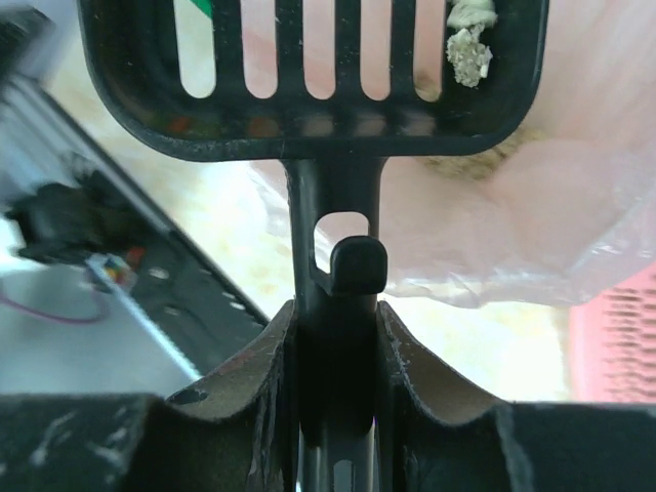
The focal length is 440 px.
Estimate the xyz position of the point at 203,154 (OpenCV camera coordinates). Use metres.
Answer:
(-0.028, -0.020, 0.101)

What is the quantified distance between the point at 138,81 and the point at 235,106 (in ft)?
0.07

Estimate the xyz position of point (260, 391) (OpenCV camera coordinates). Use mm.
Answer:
(-12, 25, 78)

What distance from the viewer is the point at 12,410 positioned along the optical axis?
3.4 centimetres

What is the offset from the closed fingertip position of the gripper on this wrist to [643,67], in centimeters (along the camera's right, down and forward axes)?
(14.8, -10.8, 5.5)

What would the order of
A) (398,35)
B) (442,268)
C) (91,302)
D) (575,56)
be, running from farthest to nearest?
(91,302), (575,56), (442,268), (398,35)

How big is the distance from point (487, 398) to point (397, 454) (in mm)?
20

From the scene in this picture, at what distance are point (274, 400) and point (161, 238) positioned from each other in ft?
1.87

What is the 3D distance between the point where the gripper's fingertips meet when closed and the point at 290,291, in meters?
0.40

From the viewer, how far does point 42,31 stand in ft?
0.82

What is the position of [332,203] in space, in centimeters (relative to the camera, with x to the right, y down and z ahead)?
(0.1, -1.1, 11.1)

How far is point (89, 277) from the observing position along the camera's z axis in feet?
2.17

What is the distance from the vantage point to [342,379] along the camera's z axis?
119 mm

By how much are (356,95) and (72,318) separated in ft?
2.30

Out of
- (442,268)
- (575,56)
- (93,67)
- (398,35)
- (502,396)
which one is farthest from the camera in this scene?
(502,396)

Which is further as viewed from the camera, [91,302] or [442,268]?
[91,302]

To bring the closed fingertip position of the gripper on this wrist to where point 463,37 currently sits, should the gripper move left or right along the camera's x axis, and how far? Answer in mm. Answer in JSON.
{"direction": "right", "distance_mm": 32}

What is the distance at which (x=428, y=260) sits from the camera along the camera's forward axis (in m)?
0.22

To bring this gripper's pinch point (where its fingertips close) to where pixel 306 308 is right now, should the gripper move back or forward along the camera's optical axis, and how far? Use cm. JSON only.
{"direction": "back", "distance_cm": 3.1}

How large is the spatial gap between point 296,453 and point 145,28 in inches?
4.39

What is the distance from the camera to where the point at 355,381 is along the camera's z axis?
12.0cm

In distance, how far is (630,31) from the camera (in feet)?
0.68

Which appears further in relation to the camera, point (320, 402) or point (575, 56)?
point (575, 56)

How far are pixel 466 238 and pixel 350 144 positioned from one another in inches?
5.92

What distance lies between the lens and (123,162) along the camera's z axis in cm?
63.0

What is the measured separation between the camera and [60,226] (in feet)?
1.66

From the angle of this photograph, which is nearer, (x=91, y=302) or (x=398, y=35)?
(x=398, y=35)
